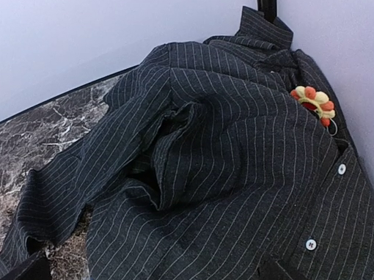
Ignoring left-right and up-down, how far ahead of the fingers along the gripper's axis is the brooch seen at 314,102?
19.8cm.

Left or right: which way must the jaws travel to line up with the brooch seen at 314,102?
Right.

